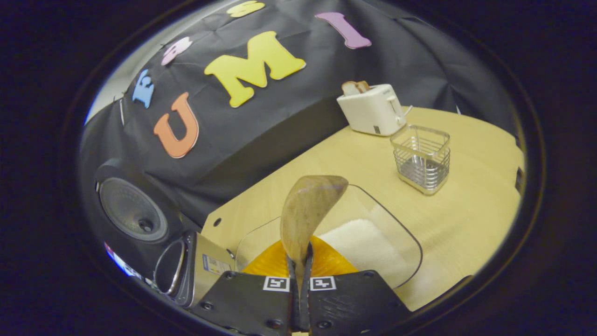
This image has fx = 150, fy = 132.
* **pixel (196, 140) depth value:** 580 millimetres.
* **estimated depth of pixel (264, 260):** 91 millimetres.
* **d(pixel (239, 129), pixel (416, 171)):** 626 millimetres.
* **pixel (219, 162) range from camera:** 639 millimetres.
* **camera depth of pixel (316, 197):** 92 millimetres.
* **pixel (239, 129) camera distance:** 576 millimetres.
* **farther from lens, pixel (416, 171) or pixel (300, 77):** Pixel (300, 77).
